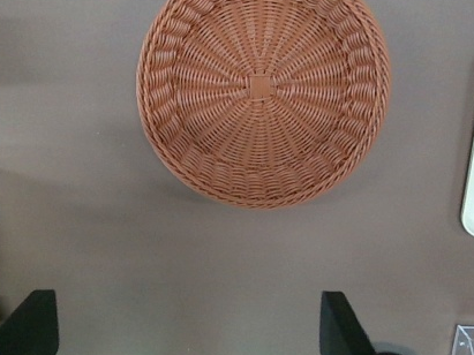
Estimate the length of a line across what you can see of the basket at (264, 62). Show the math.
True size ≈ 29.0 cm
Opposite edges: (137, 81), (389, 81)
Size in the image = 389 - 137 = 252 px
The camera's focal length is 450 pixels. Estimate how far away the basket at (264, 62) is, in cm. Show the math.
Depth = focal length × true size / size in the image = 450 × 29.0 / 252 = 51.8 cm
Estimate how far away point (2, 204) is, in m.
0.623
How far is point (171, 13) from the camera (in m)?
0.498
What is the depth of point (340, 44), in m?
0.544
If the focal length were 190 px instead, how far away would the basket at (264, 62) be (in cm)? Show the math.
Depth = focal length × true size / size in the image = 190 × 29.0 / 252 = 21.9 cm
